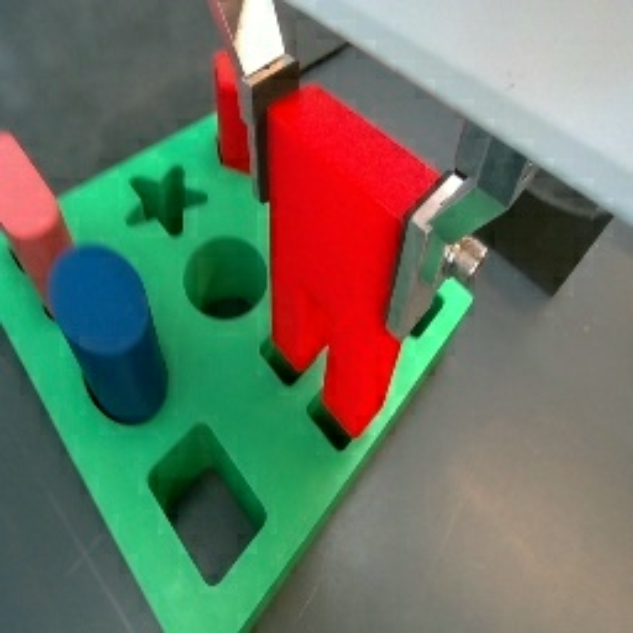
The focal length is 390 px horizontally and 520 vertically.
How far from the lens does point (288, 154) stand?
0.136m

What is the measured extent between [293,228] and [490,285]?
0.844 feet

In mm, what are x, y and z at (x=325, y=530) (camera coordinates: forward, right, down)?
(233, 10, 96)

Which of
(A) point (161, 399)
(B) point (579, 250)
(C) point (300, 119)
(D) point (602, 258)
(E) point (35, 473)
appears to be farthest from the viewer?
(D) point (602, 258)

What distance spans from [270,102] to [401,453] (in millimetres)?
193

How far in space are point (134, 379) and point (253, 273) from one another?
4.69 inches

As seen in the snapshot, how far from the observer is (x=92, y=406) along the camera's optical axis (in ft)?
0.653

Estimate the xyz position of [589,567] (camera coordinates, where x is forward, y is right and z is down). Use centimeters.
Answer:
(24.3, 17.8, 11.8)

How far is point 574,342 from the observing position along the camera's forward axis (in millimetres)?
327

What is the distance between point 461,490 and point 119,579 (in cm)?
21.0

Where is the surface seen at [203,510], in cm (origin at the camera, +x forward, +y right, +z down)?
(23.1, -6.3, 8.6)

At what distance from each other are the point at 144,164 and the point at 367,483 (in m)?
0.232

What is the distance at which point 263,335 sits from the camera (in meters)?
0.231

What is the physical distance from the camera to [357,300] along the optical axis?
0.465ft

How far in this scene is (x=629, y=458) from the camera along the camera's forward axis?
0.283m

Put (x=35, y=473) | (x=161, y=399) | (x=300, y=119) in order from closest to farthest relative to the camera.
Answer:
(x=300, y=119) < (x=161, y=399) < (x=35, y=473)

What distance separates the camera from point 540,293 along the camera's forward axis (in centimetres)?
34.9

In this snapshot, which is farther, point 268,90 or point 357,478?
point 357,478

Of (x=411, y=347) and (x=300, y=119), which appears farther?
(x=411, y=347)

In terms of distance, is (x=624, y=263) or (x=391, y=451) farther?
(x=624, y=263)

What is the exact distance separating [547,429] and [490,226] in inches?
5.79

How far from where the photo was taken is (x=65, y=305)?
0.542 feet

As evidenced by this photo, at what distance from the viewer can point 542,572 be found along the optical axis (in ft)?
0.781
